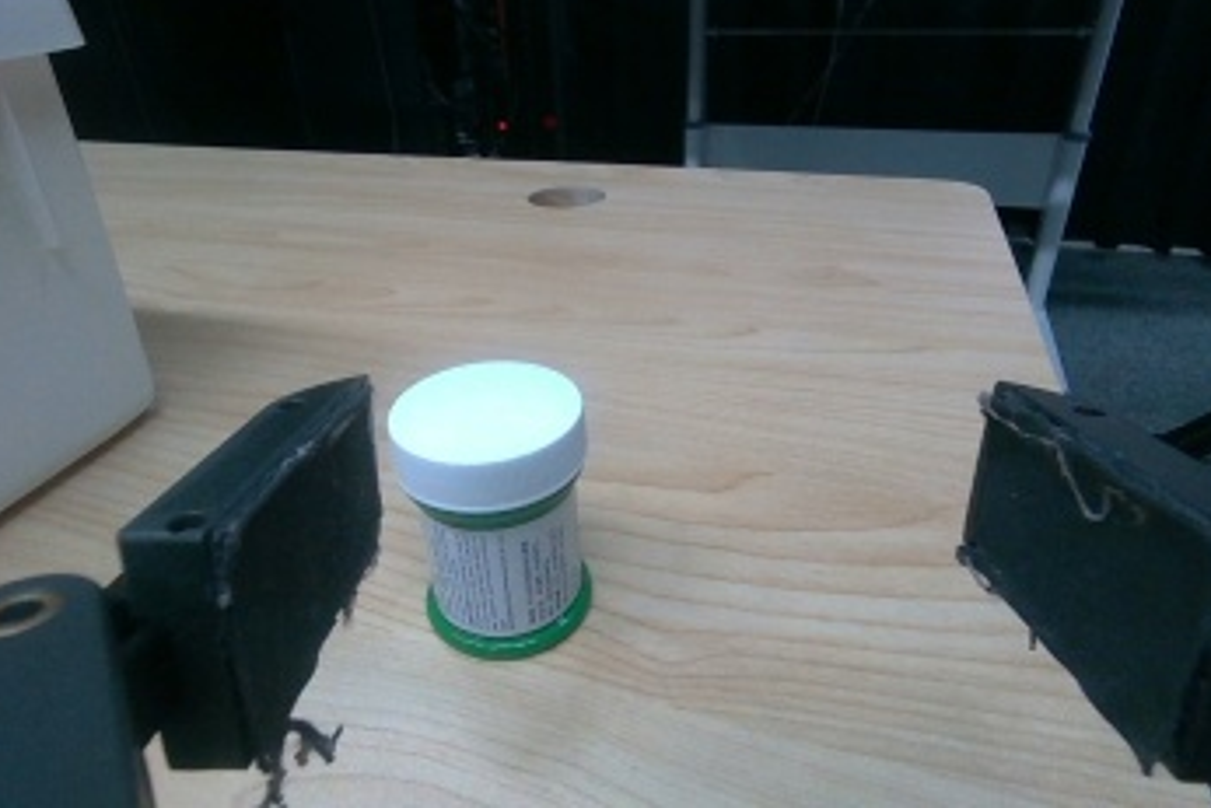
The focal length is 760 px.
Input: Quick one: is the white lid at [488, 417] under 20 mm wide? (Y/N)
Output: N
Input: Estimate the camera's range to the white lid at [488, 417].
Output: 156 mm
